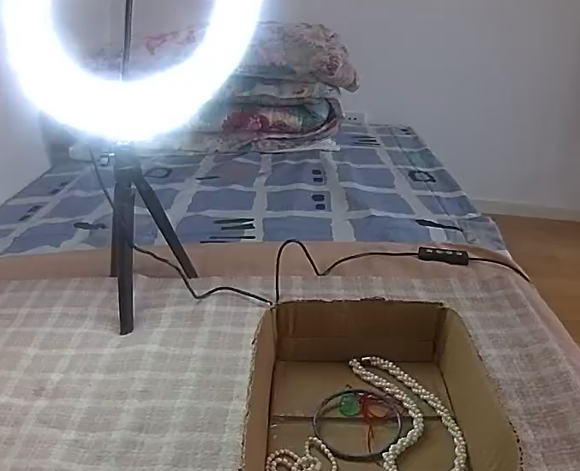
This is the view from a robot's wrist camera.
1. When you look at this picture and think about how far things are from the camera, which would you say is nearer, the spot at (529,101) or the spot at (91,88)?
the spot at (91,88)
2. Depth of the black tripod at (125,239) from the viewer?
56.0 centimetres
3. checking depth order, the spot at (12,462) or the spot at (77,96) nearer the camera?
the spot at (12,462)
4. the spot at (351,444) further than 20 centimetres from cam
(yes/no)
yes
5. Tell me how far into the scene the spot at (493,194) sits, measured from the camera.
182.8 centimetres
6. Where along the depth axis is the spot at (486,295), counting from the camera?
60.1 centimetres
